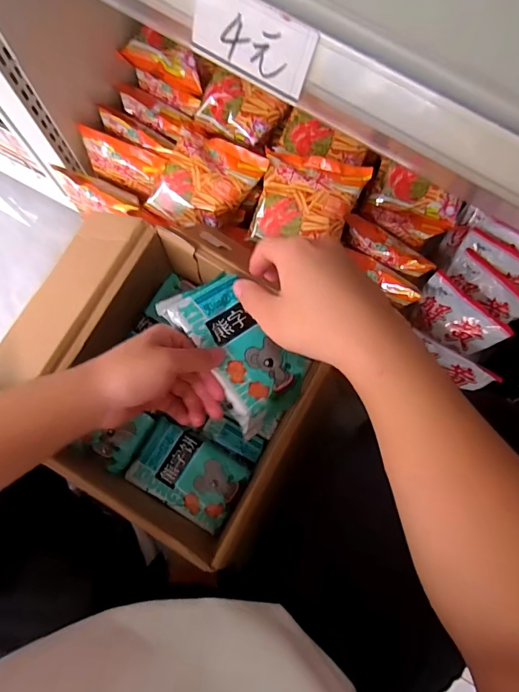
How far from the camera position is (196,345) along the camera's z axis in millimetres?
390

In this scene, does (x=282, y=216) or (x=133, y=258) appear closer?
(x=133, y=258)

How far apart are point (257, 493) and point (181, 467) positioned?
134mm

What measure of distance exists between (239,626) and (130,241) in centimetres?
38.4

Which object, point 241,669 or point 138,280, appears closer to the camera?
point 241,669

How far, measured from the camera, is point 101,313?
1.465ft

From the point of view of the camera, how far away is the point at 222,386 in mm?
386

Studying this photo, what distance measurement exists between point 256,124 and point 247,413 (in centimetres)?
41.3

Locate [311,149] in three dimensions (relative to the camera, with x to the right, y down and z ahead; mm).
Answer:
(72, -273, 577)

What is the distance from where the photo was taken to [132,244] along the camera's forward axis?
1.505ft

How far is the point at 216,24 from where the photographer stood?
241mm

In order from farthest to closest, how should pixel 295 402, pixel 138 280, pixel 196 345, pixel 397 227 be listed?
pixel 397 227 > pixel 138 280 > pixel 295 402 > pixel 196 345

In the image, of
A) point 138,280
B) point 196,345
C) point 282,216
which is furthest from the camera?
point 282,216

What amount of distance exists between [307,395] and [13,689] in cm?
30.9

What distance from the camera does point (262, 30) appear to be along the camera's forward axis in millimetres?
231

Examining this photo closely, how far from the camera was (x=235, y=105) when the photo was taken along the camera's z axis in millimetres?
573

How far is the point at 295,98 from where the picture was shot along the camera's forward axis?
0.25 meters

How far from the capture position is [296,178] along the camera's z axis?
21.23 inches

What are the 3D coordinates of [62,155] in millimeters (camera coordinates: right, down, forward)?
(-292, -282, 615)

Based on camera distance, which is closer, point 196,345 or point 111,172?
point 196,345

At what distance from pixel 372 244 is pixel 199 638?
1.662ft

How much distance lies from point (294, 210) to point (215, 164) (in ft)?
0.42

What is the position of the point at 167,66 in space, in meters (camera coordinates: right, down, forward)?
(-0.130, -0.398, 0.590)
